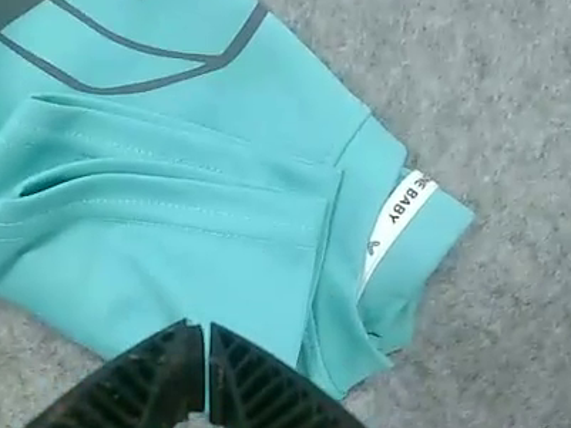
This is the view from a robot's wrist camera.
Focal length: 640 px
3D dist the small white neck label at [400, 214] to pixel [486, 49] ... 6.9 centimetres
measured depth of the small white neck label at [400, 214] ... 23.2 centimetres
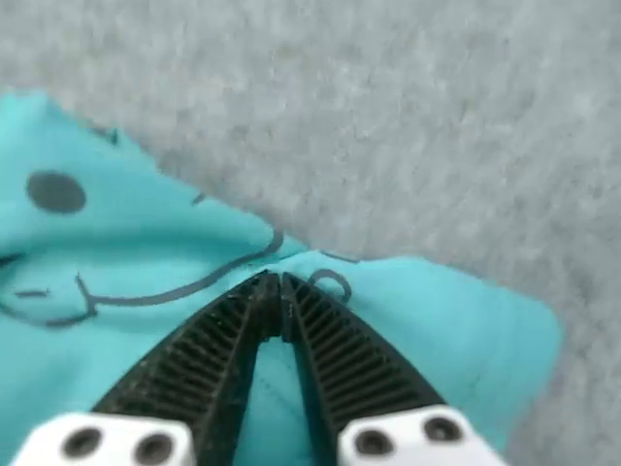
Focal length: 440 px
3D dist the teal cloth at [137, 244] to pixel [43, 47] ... 7.5 centimetres
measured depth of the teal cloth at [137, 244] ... 13.0 centimetres
